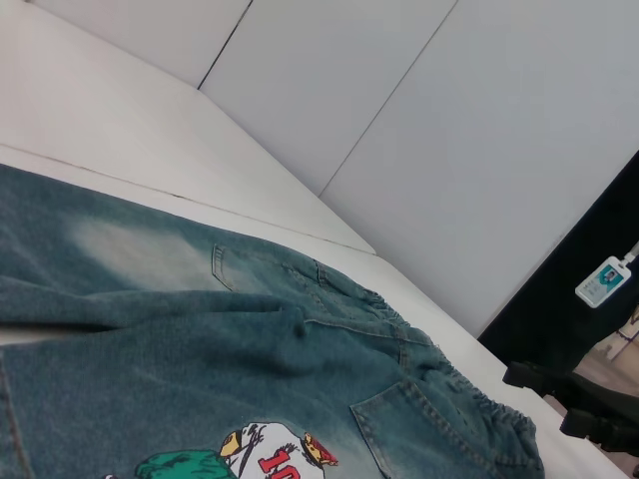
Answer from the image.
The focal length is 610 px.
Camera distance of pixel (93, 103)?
Approximately 28.6 in.
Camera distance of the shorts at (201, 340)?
Approximately 13.9 in.
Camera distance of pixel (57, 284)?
Approximately 13.6 in.
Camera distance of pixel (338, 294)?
Approximately 24.8 in.
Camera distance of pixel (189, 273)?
Approximately 18.4 in.
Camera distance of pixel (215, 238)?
Approximately 22.0 in.
